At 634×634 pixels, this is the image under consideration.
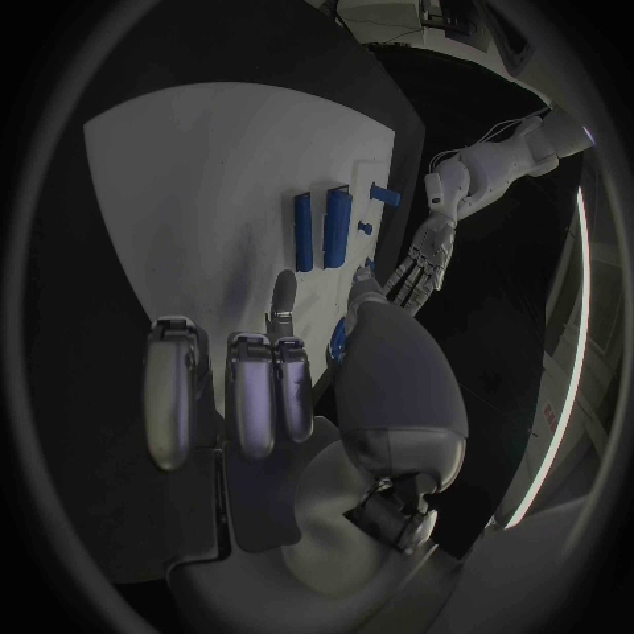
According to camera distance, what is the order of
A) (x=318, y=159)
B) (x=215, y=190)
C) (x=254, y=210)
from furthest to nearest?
(x=318, y=159) → (x=254, y=210) → (x=215, y=190)

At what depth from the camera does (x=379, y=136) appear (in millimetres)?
223

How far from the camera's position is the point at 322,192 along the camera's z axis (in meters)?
0.178

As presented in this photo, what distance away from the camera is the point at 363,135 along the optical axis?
19.1 cm

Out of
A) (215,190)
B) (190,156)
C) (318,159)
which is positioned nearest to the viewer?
(190,156)

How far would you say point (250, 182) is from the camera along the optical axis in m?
0.112

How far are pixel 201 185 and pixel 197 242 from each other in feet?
0.099

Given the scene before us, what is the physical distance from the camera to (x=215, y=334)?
142 mm

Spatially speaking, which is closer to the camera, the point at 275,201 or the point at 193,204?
the point at 193,204

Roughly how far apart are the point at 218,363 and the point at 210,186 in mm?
124

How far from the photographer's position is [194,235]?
0.097m

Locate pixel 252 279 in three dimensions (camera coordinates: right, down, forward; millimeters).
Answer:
(-54, -27, 154)

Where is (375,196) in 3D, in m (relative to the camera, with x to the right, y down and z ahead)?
(0.098, -0.150, 0.242)

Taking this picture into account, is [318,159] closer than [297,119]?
No

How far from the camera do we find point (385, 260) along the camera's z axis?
535 millimetres

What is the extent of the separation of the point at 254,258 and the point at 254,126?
0.085m

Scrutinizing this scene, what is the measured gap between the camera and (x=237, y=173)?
10.1cm

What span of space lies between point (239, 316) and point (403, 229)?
0.685 meters

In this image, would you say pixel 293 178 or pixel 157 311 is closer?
pixel 157 311

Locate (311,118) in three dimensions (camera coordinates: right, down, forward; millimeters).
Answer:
(-1, -145, 123)

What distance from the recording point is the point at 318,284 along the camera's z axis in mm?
250

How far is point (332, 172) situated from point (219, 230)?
13.6 centimetres
